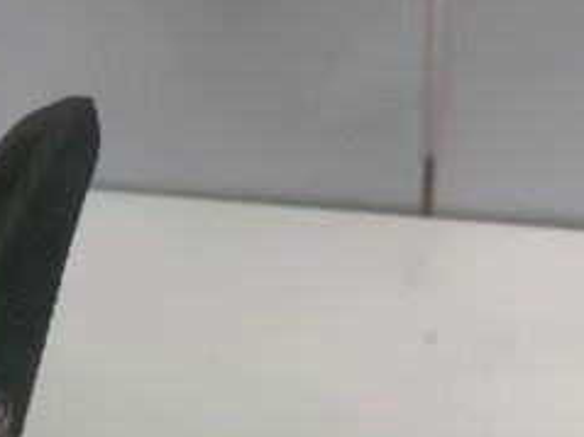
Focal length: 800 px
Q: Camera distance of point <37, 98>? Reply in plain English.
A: Roughly 32.3 centimetres from the viewpoint.
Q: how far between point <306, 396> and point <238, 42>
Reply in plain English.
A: Best guess: 13.0 centimetres.
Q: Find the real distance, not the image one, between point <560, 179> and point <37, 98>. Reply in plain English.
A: Around 21.2 centimetres.
